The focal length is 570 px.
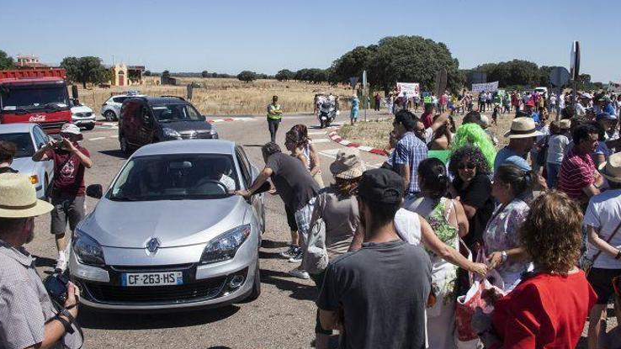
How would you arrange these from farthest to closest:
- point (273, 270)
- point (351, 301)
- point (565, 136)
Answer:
point (565, 136), point (273, 270), point (351, 301)

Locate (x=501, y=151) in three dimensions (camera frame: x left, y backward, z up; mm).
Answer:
(-2038, -6016, 243)

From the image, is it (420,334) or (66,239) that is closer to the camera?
(420,334)

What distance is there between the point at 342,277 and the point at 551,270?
1.01 m

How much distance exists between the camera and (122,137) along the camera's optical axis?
19.0 m

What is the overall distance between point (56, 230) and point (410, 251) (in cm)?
559

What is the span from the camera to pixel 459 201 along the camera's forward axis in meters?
4.55

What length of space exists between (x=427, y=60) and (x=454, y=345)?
60.1 metres

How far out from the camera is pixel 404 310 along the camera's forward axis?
2.75 meters

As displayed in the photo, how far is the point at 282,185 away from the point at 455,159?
2404 mm

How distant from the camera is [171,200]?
6236mm

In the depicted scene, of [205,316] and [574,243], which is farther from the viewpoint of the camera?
[205,316]

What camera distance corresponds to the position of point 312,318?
5.71m

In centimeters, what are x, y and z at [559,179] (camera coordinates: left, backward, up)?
(-264, -593, -5)

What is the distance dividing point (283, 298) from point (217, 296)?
3.26ft

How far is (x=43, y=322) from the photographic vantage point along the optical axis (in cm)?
260

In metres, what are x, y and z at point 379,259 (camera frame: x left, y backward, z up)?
(-0.32, -2.68, -0.40)

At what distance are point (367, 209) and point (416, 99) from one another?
39.5 m

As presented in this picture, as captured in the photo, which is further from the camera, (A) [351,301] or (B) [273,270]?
(B) [273,270]

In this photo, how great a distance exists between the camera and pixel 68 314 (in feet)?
9.14

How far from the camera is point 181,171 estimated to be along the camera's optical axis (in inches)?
268

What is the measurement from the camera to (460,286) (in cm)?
421

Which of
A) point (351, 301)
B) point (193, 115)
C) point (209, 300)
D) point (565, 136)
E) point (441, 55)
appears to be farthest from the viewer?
point (441, 55)
